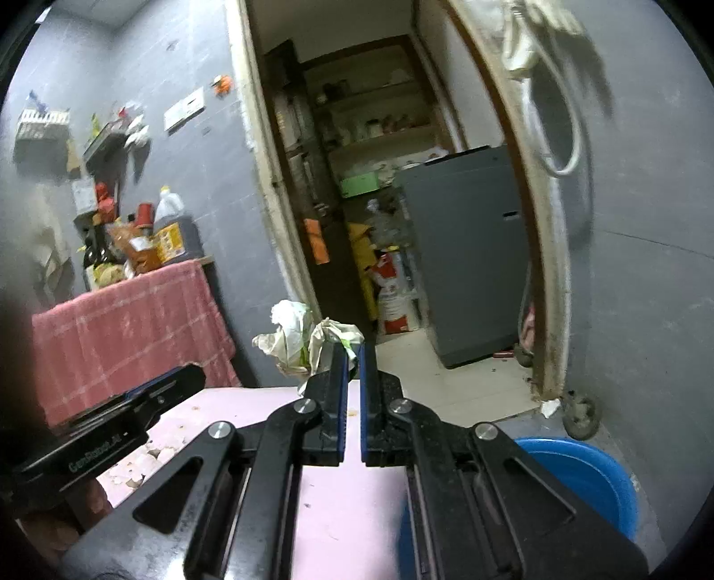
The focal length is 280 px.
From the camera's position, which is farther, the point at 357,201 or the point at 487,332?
the point at 357,201

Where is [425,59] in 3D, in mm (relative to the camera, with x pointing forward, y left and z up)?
(1409, -525, 1590)

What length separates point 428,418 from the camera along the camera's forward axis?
72mm

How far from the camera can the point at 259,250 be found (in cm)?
71.2

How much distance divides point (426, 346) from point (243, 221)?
1.108 meters

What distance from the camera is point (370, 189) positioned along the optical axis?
1699mm

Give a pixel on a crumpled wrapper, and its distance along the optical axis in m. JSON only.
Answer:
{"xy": [295, 339], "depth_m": 0.130}

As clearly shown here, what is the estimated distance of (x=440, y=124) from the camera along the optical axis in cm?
158.8

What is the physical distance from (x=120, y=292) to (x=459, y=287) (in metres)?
1.074

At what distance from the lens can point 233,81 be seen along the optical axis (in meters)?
0.597

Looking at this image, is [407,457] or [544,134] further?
[544,134]

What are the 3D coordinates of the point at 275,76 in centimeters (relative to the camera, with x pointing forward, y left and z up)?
(129.9, 47.9, 128.9)

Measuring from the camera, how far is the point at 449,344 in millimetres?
1096

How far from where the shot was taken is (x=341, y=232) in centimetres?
150.1

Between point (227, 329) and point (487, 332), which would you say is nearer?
point (227, 329)

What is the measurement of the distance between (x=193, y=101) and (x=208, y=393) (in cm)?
84.0

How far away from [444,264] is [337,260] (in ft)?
2.204

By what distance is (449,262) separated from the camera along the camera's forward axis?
99.7cm

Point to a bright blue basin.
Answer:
(580, 473)
